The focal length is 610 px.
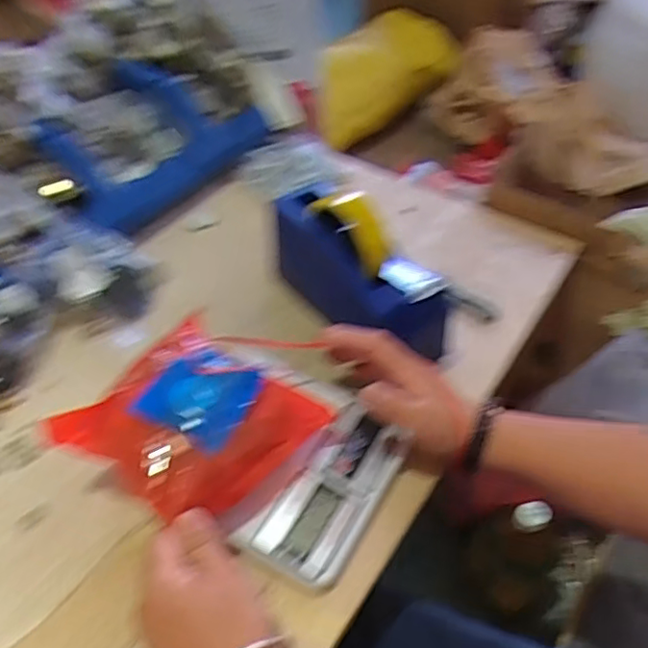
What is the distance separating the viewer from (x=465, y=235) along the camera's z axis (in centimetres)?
70.7

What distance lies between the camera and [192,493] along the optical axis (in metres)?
0.405

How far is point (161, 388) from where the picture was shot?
0.431 metres

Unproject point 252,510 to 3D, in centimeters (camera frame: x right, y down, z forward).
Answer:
(-5.3, 13.8, 44.8)

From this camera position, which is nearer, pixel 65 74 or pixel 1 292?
pixel 1 292

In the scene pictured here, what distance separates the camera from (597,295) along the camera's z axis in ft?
2.308

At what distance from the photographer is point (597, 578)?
0.632 m

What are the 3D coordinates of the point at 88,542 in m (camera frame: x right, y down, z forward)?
(-0.175, 0.163, 0.456)

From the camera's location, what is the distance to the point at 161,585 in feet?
1.191

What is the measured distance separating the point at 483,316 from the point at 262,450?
288 millimetres

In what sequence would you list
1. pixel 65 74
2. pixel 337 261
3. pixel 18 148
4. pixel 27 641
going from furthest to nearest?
pixel 65 74
pixel 18 148
pixel 337 261
pixel 27 641

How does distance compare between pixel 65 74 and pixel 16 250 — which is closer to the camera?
pixel 16 250

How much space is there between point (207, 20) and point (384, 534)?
0.622m

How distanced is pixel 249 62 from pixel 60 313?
0.399 metres

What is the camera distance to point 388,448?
490 mm

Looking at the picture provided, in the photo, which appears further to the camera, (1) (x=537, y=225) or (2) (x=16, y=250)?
(1) (x=537, y=225)

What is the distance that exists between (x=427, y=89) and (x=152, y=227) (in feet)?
2.996

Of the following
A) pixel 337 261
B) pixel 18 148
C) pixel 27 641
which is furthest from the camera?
pixel 18 148

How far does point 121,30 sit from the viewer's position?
2.473ft

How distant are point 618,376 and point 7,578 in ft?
1.959

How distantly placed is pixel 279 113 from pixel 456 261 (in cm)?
30.4

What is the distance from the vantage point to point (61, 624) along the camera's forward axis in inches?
16.57

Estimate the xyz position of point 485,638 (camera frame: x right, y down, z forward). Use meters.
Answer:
(0.132, 0.259, 0.483)
